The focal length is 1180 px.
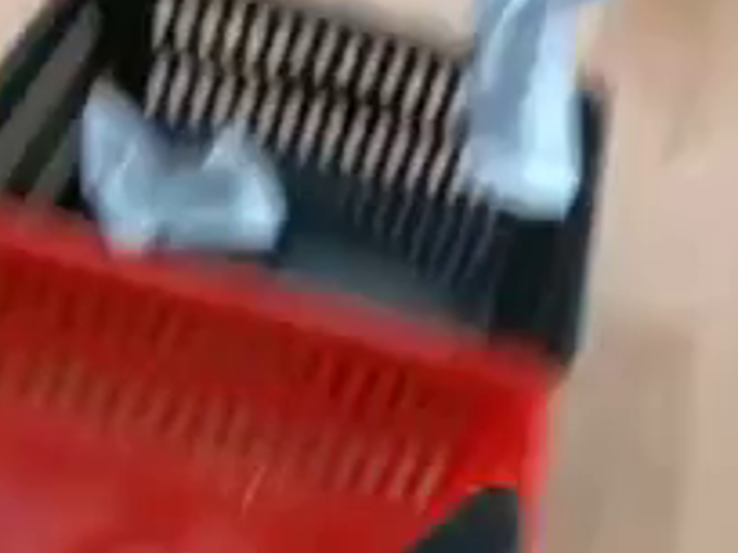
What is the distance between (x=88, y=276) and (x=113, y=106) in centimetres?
9.7

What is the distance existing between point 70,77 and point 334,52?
0.241ft

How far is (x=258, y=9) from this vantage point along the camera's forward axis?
1.153ft

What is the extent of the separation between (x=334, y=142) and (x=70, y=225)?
0.08 meters

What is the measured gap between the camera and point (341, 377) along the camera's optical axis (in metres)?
0.28

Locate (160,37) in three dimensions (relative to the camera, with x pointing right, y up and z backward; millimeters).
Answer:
(-59, 70, -362)

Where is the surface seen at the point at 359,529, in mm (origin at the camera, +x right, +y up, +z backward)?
(-1, -64, -296)

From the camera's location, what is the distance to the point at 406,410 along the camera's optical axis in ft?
0.92

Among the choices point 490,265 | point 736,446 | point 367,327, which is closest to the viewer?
point 367,327

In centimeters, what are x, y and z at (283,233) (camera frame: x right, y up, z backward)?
(-2.4, 1.3, -35.6)

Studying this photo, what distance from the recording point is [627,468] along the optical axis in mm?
323

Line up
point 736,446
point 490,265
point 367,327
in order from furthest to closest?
point 490,265 → point 736,446 → point 367,327

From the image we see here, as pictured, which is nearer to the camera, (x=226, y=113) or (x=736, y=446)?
(x=736, y=446)

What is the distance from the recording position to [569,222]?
0.31 meters

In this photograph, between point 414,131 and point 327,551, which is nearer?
point 327,551

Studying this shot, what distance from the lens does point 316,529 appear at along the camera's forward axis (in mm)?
295

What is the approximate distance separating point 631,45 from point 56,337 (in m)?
0.27

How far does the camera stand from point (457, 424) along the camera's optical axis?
0.919ft

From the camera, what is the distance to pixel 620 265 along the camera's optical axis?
375 mm

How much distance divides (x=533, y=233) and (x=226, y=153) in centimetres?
9.2

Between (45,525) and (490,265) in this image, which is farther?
(490,265)

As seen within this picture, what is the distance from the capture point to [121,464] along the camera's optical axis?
300 mm

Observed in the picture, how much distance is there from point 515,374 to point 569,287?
3.8cm
